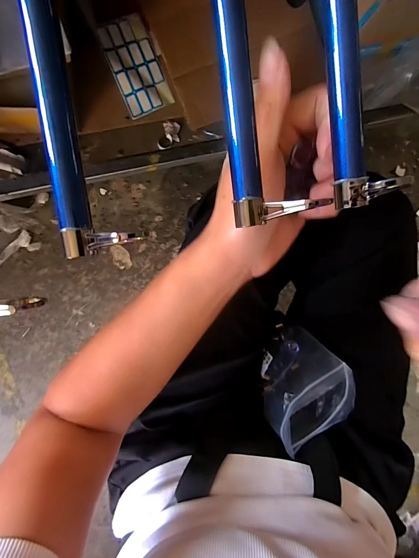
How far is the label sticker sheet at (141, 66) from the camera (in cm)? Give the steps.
Opposite edges: (114, 20), (154, 111)
Real span ~ 24.7 cm
Apparent span = sqrt((154 - 114)**2 + (111 - 20)**2) = 99 px
Focal length ~ 280 px
Distance = focal length * real span / apparent span = 280 * 24.7 / 99 = 69.9 cm
